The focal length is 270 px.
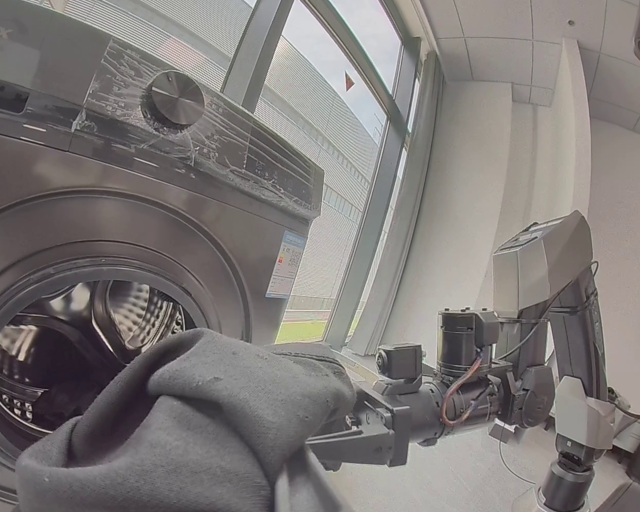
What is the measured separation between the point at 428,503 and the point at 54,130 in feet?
4.276

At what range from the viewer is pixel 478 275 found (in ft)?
7.234

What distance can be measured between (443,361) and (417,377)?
3.1cm

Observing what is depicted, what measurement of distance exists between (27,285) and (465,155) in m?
2.833

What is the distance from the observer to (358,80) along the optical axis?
171.1cm

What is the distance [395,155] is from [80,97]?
2.320m

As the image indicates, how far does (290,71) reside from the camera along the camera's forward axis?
1209 mm

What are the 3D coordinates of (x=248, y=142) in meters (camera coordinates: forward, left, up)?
(0.311, 0.083, 0.142)

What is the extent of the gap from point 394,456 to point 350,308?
2.046 meters

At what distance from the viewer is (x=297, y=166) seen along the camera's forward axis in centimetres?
40.2

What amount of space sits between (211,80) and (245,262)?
971 millimetres

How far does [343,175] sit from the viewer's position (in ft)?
6.029

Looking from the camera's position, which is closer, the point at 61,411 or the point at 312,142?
the point at 61,411

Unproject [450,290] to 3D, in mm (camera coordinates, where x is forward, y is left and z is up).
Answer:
(2264, -1128, -272)

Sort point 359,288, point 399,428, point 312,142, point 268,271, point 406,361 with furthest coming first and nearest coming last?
point 359,288 > point 312,142 > point 268,271 > point 406,361 > point 399,428

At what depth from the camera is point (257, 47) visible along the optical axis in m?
0.877

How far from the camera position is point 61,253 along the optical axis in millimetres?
169

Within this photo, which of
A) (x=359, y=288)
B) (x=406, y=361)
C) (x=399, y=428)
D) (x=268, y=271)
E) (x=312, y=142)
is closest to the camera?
(x=399, y=428)

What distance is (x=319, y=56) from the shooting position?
135.7 centimetres

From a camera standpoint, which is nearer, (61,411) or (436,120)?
(61,411)

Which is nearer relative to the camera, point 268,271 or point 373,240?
point 268,271

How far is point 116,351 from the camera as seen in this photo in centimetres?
46.8

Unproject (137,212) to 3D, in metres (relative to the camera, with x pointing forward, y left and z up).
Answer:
(0.222, 0.175, 0.047)
